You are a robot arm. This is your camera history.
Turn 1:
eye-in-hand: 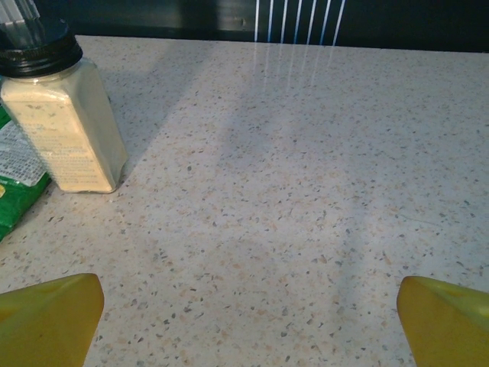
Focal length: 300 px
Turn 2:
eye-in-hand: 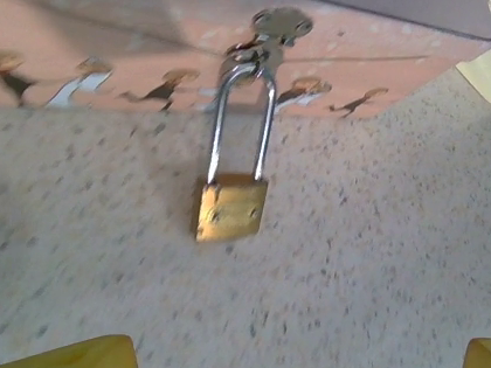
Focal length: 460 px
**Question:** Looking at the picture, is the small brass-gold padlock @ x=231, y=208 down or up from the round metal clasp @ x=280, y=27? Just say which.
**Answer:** Down

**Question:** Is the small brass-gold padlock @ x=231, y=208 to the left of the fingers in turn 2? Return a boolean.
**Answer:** True

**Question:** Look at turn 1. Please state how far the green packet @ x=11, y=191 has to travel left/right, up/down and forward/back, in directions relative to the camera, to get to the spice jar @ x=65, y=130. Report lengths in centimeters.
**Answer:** 5.1 centimetres to the right, 3.6 centimetres up and 2.4 centimetres back

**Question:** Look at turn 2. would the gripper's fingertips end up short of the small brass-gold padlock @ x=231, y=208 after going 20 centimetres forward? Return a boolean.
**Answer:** False

